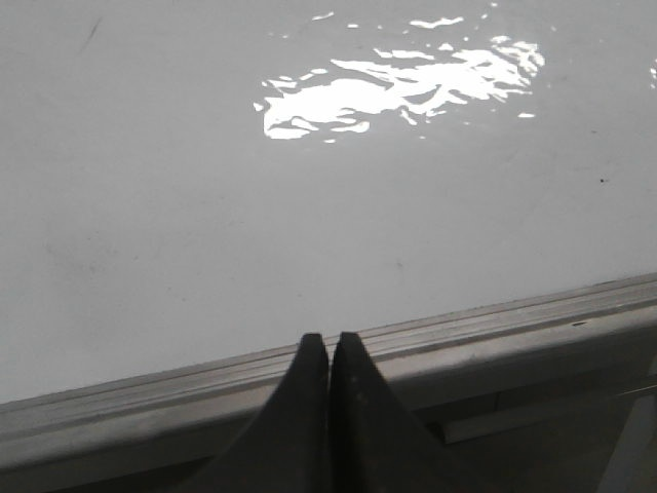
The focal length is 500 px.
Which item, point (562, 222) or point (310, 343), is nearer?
point (310, 343)

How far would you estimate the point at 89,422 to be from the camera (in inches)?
6.12

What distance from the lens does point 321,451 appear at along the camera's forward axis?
81mm

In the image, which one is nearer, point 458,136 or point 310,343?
point 310,343

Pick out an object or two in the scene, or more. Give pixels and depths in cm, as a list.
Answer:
- frame strip [493,329]: 17.2 cm

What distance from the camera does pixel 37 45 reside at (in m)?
0.186

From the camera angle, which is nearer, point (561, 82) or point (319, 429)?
point (319, 429)

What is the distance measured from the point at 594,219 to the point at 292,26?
0.134 meters

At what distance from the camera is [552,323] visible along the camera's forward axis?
0.175 m

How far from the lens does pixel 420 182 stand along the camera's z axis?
184mm

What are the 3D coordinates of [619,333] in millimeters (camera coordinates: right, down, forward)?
(99, 36, 173)

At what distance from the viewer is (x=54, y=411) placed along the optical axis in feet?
0.513

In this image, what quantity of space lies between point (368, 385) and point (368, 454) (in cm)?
2.0

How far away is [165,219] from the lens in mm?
175

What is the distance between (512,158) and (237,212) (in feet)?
0.339

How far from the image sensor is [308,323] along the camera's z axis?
0.169 metres

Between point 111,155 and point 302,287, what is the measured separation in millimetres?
81

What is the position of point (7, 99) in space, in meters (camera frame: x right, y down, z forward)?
(-0.113, -0.045, 0.180)
